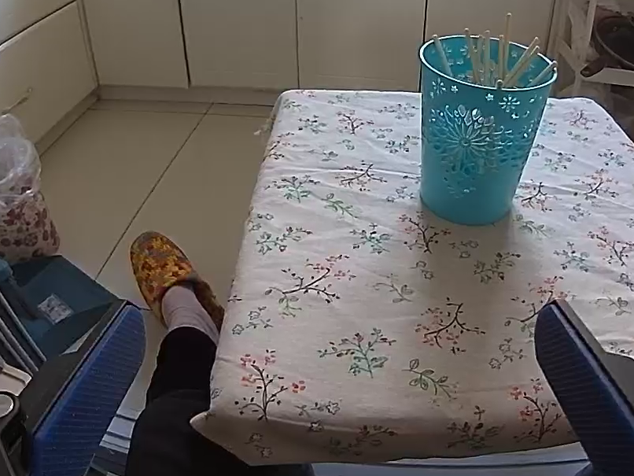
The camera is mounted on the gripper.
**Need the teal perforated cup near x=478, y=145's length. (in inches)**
7.4 inches

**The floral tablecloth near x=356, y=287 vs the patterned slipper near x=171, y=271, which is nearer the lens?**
the floral tablecloth

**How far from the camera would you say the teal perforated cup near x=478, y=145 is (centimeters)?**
41.4 centimeters

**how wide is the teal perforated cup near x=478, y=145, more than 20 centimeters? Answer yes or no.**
no

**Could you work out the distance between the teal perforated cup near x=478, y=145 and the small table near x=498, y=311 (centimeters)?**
14.5 centimeters

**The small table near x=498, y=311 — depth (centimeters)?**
38.1 centimeters

